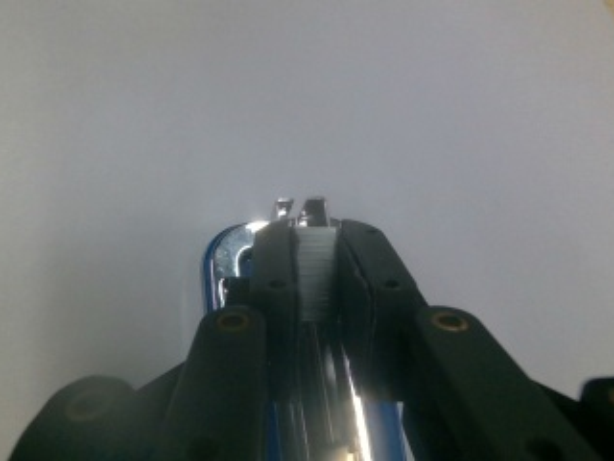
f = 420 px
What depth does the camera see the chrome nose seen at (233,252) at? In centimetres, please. 12.7
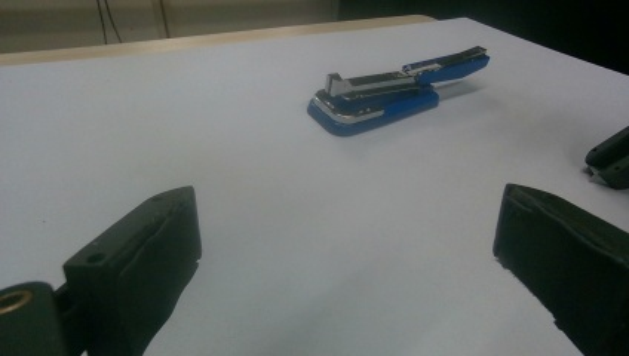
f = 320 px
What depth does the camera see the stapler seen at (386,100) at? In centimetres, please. 29.5
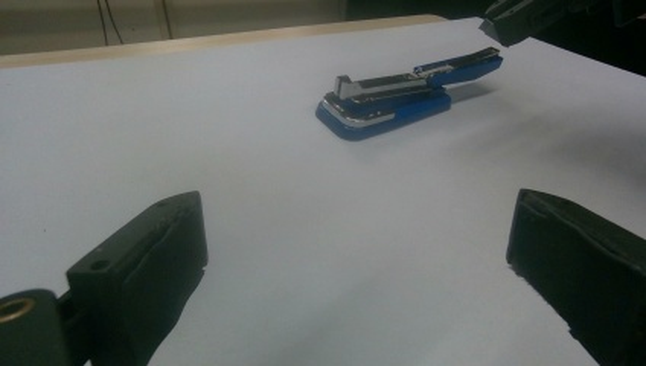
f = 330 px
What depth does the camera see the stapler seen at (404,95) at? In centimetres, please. 29.5
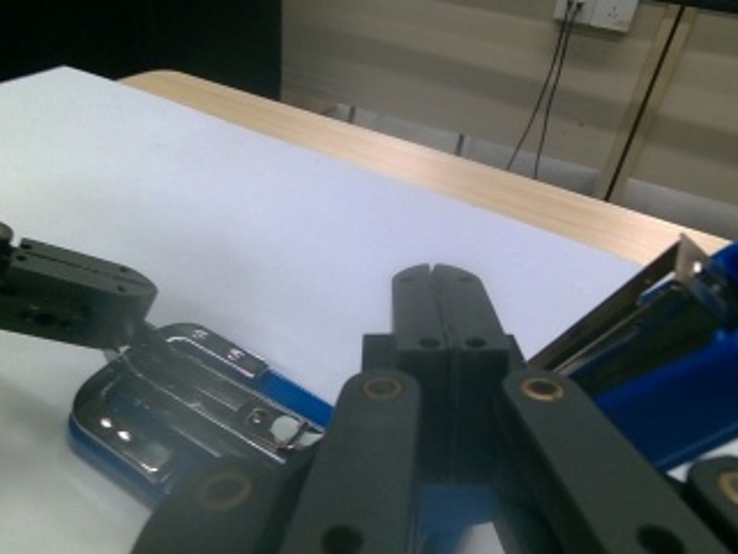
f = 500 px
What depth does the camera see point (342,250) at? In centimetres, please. 26.3
